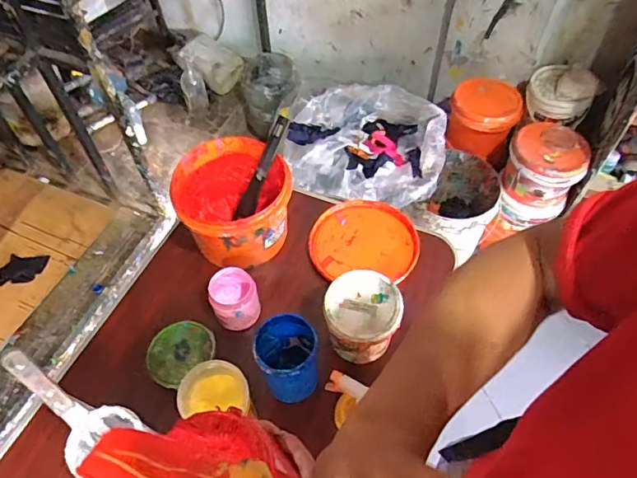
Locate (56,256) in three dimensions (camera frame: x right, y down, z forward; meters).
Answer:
(-0.923, 0.062, 1.675)

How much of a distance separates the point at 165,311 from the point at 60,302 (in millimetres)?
859

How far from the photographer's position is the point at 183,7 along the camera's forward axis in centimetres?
207.4

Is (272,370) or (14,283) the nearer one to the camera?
(272,370)

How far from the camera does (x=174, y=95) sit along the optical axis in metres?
2.131

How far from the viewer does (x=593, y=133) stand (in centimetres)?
140.7

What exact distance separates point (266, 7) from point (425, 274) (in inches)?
56.54

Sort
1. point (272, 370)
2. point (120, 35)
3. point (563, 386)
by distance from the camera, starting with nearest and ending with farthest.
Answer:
point (563, 386)
point (272, 370)
point (120, 35)

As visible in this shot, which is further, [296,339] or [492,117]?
[492,117]

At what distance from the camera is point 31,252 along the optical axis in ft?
5.503

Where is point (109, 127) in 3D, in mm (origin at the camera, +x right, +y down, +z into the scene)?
(-862, -459, 1957)

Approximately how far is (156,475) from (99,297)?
4.853ft

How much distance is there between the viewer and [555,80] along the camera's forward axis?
1.427 metres

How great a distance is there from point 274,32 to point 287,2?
143 mm

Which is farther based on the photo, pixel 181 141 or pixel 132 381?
pixel 181 141

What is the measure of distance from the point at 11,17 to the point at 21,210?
77.3 centimetres

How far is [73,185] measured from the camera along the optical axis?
189.7 cm

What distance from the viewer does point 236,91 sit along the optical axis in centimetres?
210.4

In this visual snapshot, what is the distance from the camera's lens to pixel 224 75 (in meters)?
2.084

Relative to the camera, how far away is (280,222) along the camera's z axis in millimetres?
942

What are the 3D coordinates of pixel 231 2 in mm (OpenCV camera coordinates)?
(-350, -953, 1916)

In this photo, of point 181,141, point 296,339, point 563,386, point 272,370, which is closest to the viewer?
point 563,386

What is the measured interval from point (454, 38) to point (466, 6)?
0.149 meters
